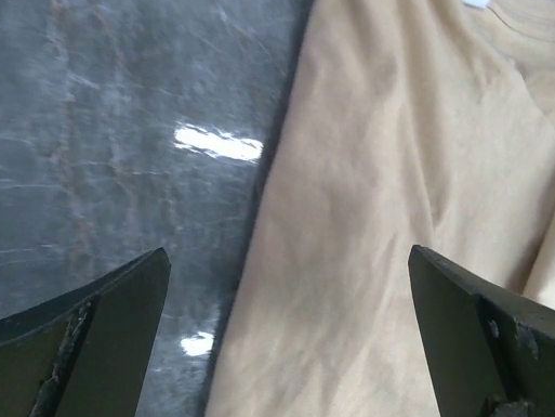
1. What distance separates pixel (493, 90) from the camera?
The camera is 8.0 inches from pixel (493, 90).
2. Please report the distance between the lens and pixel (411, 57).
Its depth is about 6.8 inches.
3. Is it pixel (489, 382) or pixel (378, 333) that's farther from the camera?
Pixel (378, 333) is further.
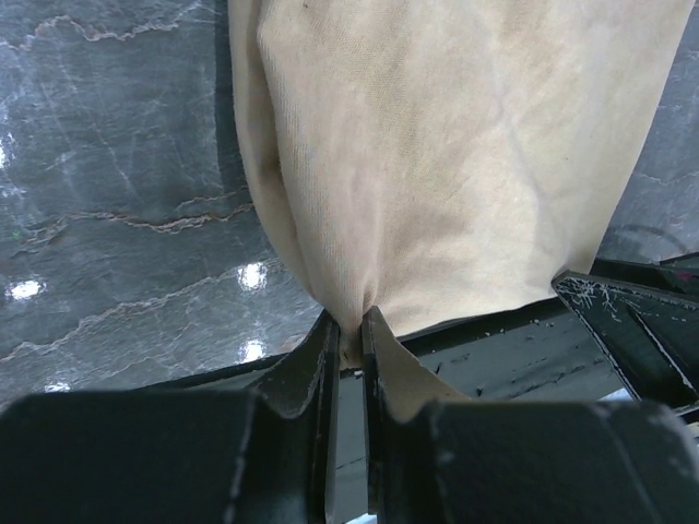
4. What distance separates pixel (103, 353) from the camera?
The camera is 5.8 inches from pixel (103, 353).
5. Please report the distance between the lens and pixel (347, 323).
Its depth is about 5.5 inches.
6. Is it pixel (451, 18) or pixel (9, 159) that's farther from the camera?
Pixel (451, 18) is further.
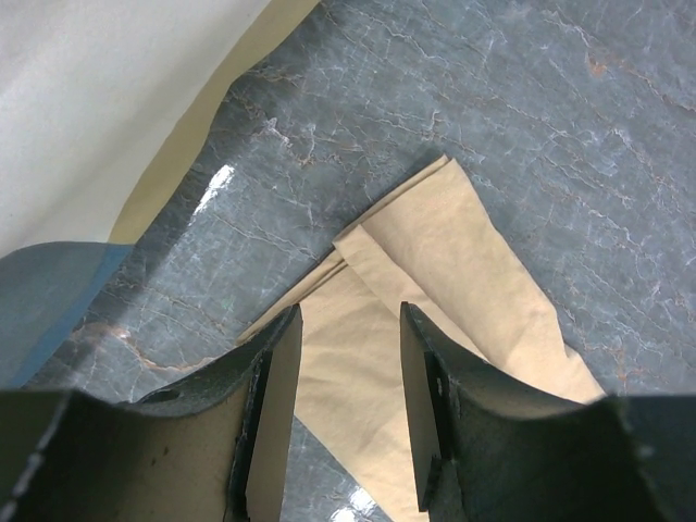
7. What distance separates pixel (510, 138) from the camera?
The camera is 12.3 inches from pixel (510, 138).
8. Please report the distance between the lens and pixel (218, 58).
Its depth is about 6.2 inches.
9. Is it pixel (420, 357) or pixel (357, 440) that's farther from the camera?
Pixel (357, 440) is further.
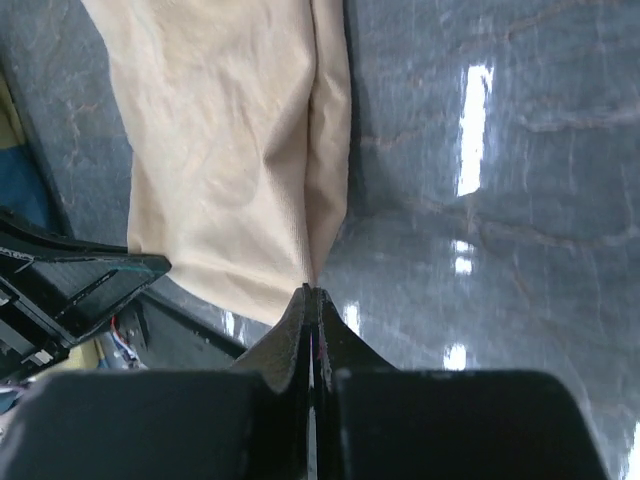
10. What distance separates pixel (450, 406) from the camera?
The camera is 1.2 inches from pixel (450, 406).
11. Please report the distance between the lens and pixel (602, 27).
Its depth is about 4.2 inches.
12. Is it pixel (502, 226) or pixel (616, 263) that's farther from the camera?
Pixel (502, 226) is further.
